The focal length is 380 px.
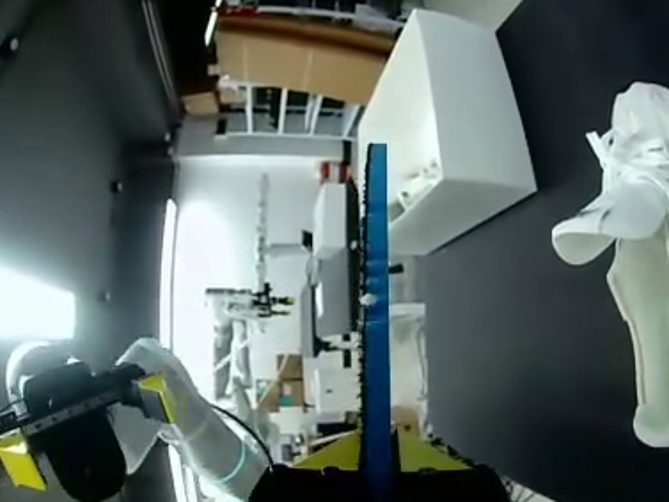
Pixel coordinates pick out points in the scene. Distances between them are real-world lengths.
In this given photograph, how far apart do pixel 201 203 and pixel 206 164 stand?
0.601 m

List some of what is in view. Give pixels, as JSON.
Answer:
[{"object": "insole", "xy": [375, 339]}]

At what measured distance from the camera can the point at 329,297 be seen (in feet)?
6.832

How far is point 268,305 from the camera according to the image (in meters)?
1.701

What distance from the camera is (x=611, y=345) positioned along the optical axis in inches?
11.60

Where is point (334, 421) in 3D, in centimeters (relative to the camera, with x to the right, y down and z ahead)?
(-3.8, 206.2, 425.3)

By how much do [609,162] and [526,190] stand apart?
22.7 centimetres

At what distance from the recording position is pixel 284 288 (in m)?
4.565

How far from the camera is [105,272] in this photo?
4.250 metres

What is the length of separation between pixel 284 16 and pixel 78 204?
2879mm

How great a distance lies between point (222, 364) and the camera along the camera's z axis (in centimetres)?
151.0

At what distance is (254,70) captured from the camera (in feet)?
11.128

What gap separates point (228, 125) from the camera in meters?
5.196

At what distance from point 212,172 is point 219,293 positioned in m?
3.927

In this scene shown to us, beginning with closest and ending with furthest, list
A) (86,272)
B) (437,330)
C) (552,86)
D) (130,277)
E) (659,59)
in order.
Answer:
(659,59) → (552,86) → (437,330) → (86,272) → (130,277)

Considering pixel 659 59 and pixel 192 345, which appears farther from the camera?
pixel 192 345

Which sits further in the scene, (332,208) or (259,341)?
(259,341)

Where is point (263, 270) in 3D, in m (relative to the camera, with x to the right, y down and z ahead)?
(-0.818, 0.212, 4.274)
